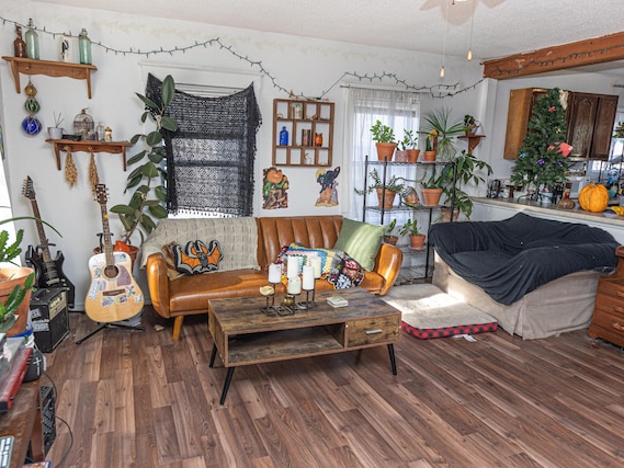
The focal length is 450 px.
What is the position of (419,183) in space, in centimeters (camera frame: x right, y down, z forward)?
(122, -57, 518)

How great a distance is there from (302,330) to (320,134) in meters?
2.26

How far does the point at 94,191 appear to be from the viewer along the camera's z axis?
12.6 feet

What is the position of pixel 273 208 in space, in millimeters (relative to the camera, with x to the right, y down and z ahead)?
(-387, -254, 4548)

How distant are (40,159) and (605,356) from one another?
15.3 feet

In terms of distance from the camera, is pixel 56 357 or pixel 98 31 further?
pixel 98 31

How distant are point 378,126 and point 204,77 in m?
1.76

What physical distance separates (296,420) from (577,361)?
2.11 metres

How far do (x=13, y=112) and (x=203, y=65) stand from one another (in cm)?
159

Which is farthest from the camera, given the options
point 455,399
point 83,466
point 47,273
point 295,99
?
point 295,99

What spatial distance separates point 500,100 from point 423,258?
83.3 inches

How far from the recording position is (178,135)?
13.2ft

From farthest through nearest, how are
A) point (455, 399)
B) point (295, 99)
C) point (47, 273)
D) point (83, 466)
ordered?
1. point (295, 99)
2. point (47, 273)
3. point (455, 399)
4. point (83, 466)

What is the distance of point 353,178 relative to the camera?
478cm

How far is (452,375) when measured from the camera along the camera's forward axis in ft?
9.69

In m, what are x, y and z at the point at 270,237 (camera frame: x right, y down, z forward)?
(-0.38, 0.03, 4.17)

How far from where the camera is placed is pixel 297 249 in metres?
3.99

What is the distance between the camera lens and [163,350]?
10.5ft

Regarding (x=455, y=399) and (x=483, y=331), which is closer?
(x=455, y=399)

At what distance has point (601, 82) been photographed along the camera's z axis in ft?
19.6

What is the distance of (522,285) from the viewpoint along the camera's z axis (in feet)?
11.2

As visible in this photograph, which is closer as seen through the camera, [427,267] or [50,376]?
[50,376]

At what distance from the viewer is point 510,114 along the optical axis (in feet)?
18.1
